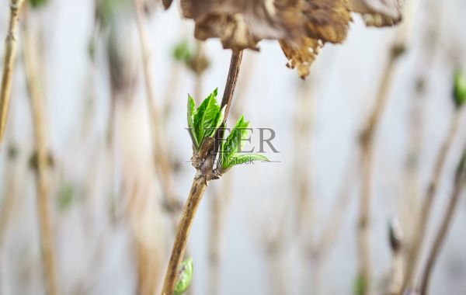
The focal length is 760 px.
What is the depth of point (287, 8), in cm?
27.0
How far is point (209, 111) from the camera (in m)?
0.315
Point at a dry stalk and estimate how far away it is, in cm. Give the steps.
Location: (429, 203)
Edge pixels: (403, 288), (457, 111)
Span in the image = √((457 − 403)² + (288 − 111)²) = 185 px
Actual span ≈ 12.1 cm
Depth = focal length × actual span / span in the image = 760 × 12.1 / 185 = 49.7 cm
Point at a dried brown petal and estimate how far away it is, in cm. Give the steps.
Location: (301, 54)
Edge pixels: (288, 67), (320, 39)
Span in the image = √((320 − 288)² + (67 − 39)²) = 43 px
Actual span ≈ 1.6 cm
Depth = focal length × actual span / span in the image = 760 × 1.6 / 43 = 28.3 cm
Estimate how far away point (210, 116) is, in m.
0.315
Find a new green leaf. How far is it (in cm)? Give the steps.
Location: (237, 147)
Edge pixels: (234, 165), (243, 116)
Span in the image = √((243 − 234)² + (165 − 116)²) = 50 px
Actual span ≈ 2.1 cm
Depth = focal length × actual span / span in the image = 760 × 2.1 / 50 = 31.9 cm
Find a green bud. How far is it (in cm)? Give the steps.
Location: (395, 235)
Edge pixels: (394, 219), (396, 251)
Span in the image = √((396 − 394)² + (251 − 219)²) = 32 px
Actual span ≈ 1.8 cm
Depth = focal length × actual span / span in the image = 760 × 1.8 / 32 = 42.8 cm
